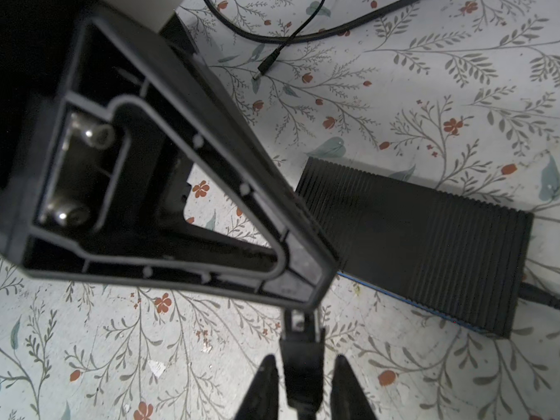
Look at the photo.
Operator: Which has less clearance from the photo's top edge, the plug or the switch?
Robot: the switch
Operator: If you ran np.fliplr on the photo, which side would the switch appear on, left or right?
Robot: left
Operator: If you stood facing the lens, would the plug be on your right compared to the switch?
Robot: yes
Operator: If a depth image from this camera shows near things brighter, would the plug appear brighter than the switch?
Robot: yes
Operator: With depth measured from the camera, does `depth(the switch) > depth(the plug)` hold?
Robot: yes
